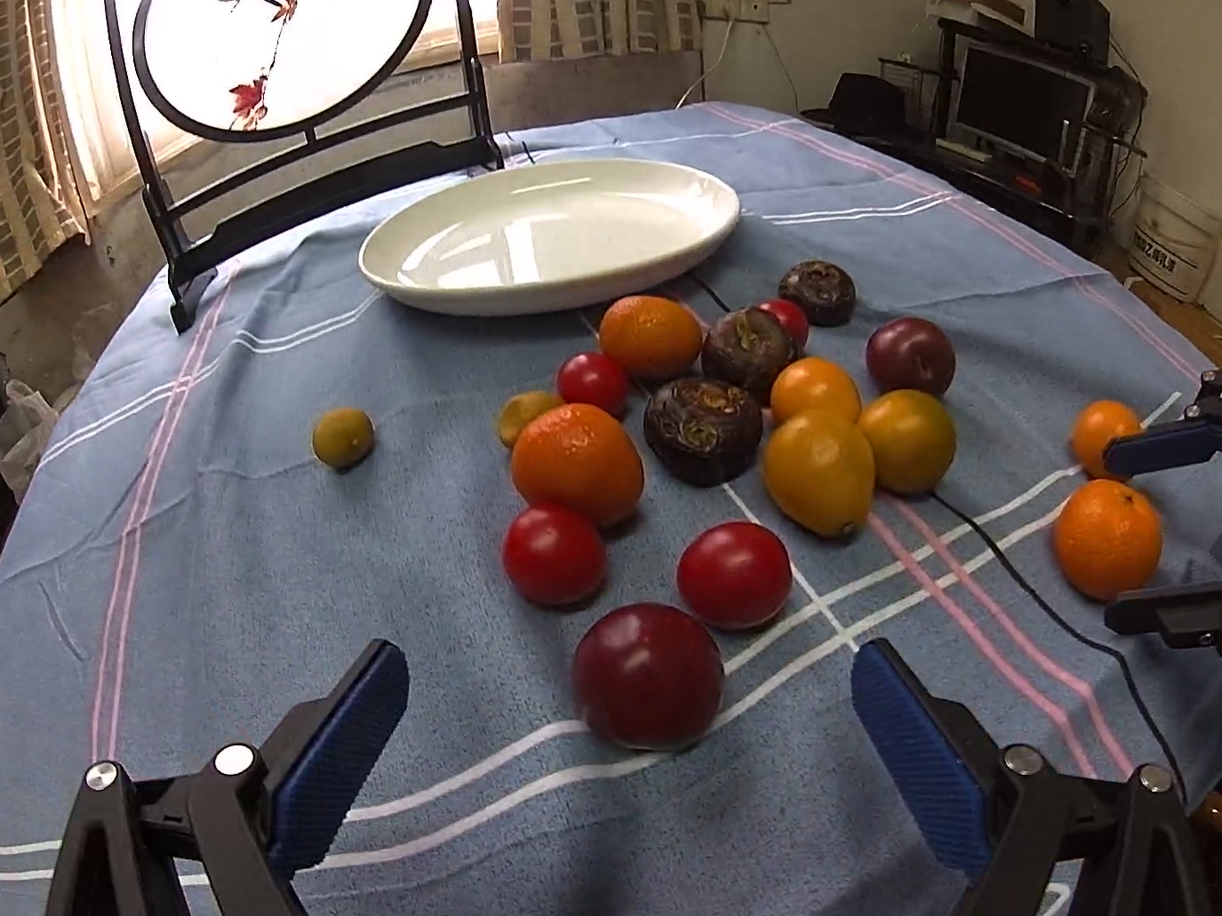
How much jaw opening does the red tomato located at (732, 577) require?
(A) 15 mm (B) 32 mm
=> (B)
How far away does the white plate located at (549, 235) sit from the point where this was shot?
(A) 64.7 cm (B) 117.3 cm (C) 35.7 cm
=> (C)
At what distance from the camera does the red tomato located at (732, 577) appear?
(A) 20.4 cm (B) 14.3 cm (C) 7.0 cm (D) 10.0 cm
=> (B)
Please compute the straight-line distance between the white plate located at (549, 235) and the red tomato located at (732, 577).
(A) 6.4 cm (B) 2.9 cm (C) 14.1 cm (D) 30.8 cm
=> (D)
